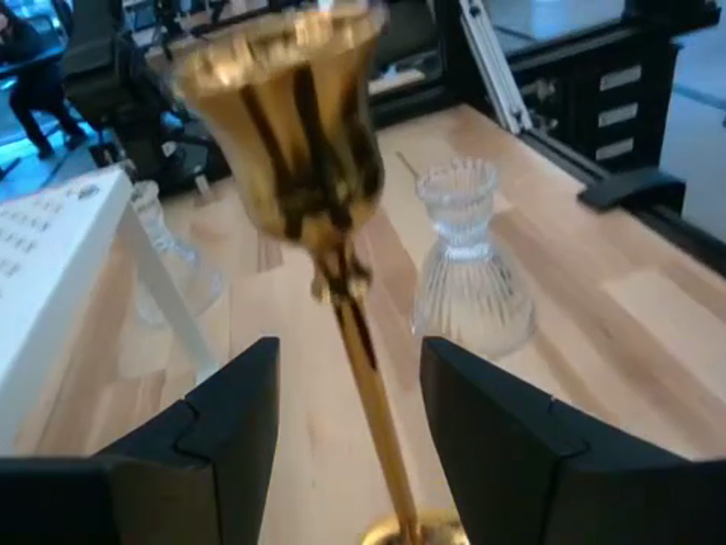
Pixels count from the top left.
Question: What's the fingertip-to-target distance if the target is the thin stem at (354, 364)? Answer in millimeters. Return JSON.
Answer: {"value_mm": 3}

